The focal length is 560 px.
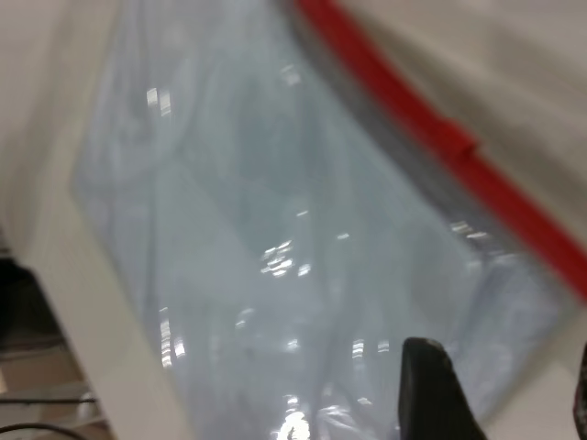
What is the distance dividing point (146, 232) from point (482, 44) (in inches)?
9.38

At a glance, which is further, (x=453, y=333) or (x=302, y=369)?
(x=302, y=369)

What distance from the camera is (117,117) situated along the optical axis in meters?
0.38

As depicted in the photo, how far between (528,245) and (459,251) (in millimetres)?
25

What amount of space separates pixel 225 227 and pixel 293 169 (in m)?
0.06

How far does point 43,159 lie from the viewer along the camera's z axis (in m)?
0.48

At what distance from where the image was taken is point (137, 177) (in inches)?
14.26

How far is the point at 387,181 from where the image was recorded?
0.21 metres

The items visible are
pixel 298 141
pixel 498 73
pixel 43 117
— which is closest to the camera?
pixel 498 73

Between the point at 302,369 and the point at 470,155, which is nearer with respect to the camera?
the point at 470,155

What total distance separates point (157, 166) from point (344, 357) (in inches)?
6.95

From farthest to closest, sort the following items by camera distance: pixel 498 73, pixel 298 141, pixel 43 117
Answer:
pixel 43 117
pixel 298 141
pixel 498 73

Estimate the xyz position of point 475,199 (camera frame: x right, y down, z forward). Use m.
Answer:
(0.064, -0.009, 0.191)

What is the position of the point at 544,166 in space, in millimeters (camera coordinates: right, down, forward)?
(79, -18, 174)

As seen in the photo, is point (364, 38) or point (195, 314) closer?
point (364, 38)

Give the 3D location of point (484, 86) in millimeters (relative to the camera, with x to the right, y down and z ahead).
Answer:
(65, -46, 187)

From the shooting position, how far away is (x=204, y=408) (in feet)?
1.03

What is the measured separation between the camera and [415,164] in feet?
0.68

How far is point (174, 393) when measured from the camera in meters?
0.34

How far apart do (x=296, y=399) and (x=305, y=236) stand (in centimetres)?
7.6

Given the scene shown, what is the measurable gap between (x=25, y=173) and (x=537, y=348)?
46.9 centimetres

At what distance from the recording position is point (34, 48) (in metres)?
0.48

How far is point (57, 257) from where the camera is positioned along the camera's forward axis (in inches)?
18.27
